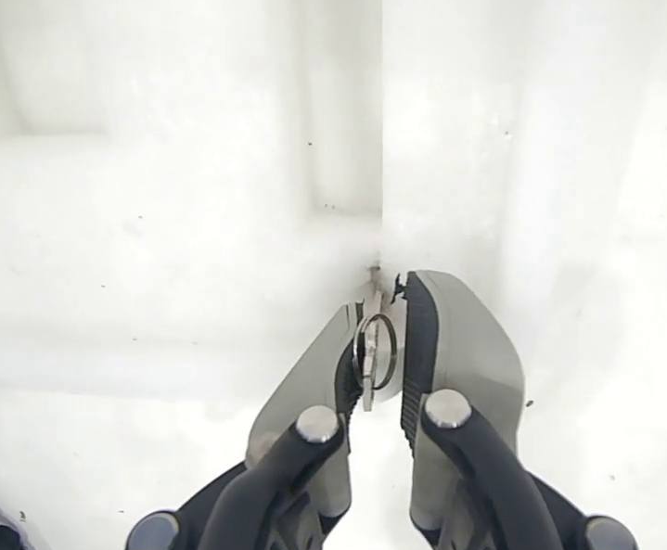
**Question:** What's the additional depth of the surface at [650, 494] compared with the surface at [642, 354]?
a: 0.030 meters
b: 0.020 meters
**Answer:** a

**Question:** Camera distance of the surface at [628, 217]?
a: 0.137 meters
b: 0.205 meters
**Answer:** a

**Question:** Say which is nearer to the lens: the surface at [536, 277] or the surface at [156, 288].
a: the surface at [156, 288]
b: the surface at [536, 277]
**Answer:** b

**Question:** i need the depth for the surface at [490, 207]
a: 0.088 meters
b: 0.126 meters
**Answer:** b

